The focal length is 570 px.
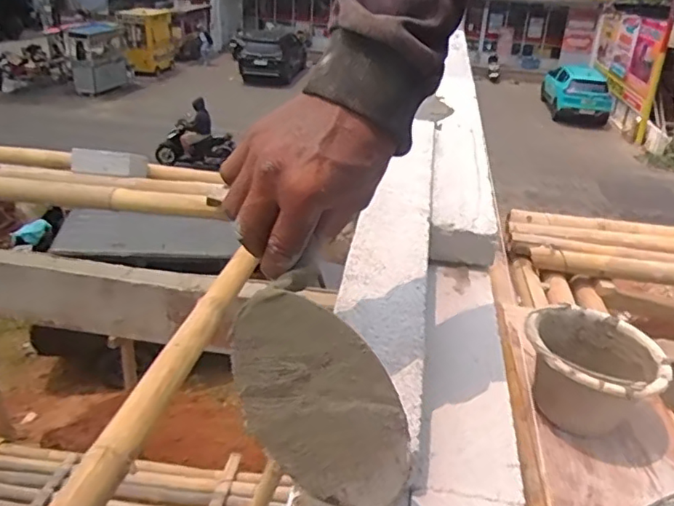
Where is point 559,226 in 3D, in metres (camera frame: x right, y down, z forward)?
(0.699, -0.083, 1.740)

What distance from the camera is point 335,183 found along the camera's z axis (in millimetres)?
326

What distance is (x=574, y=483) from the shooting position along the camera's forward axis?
0.978 m

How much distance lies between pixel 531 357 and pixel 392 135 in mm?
992

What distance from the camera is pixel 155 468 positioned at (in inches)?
105.91

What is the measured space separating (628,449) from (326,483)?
897 millimetres

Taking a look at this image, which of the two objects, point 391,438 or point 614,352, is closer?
point 391,438

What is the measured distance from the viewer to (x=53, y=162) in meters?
1.852

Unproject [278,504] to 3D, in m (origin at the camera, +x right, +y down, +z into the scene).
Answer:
(-0.250, 1.082, 2.546)

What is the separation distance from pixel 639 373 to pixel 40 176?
1.763 meters

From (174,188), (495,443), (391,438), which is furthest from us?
(174,188)

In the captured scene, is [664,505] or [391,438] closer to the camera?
[391,438]

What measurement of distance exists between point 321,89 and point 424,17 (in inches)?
2.93

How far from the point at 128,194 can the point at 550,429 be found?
4.418ft

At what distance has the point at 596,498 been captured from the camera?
0.963m

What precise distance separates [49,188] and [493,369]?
176.4cm

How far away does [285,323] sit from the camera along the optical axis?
12.99 inches

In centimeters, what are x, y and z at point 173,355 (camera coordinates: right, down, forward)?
(-32.3, 20.1, 116.0)

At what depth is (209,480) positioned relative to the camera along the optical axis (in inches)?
106.16

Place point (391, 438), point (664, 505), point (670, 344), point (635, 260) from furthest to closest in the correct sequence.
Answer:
1. point (670, 344)
2. point (635, 260)
3. point (664, 505)
4. point (391, 438)

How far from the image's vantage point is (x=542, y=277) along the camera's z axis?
5.204ft

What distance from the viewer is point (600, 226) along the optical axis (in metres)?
1.748
